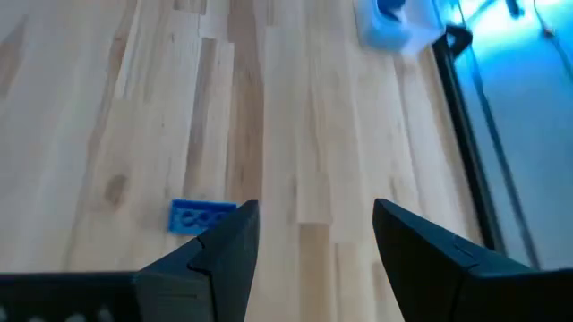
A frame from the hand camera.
- end effector to the blue studded rectangular plastic brick axial: 16 centimetres
- Wrist image vertical direction from the gripper's centerline for the blue studded rectangular plastic brick: down
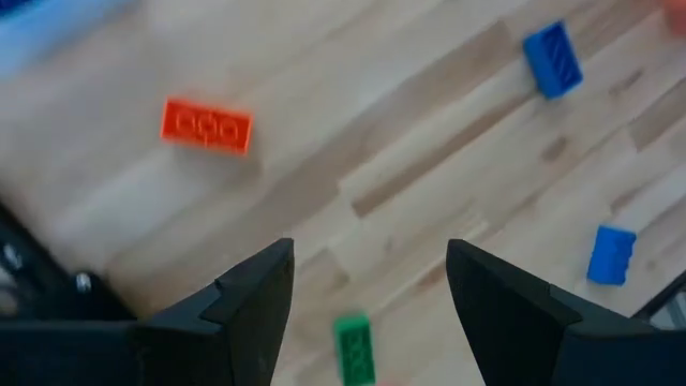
- end effector to the blue block at pixel (549, 49) axial: 27 centimetres
- Wrist image vertical direction from the gripper's centerline for the blue block at pixel (549, 49): up
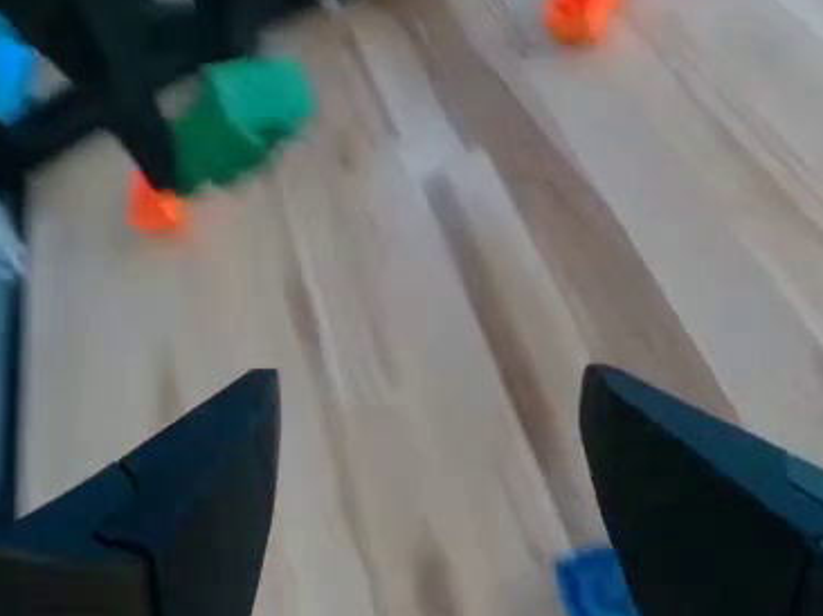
- end effector to the small green studded plastic brick axial: 14 centimetres
- Wrist image vertical direction from the gripper's centerline for the blue block at pixel (592, 587): down
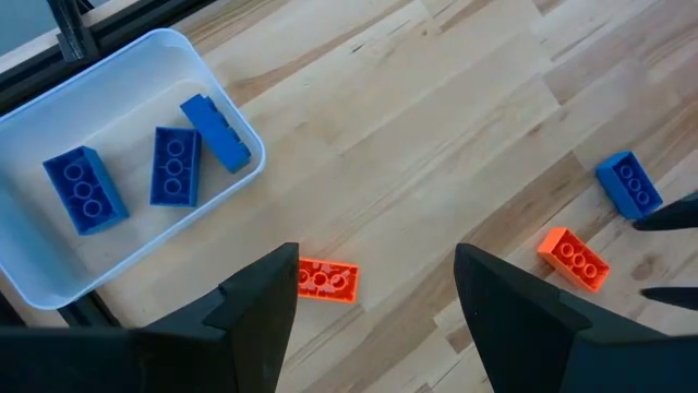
- end effector to the blue brick at pixel (178, 141) axial: 19 centimetres
- Wrist image vertical direction from the gripper's centerline for the red-orange block at pixel (328, 278): down
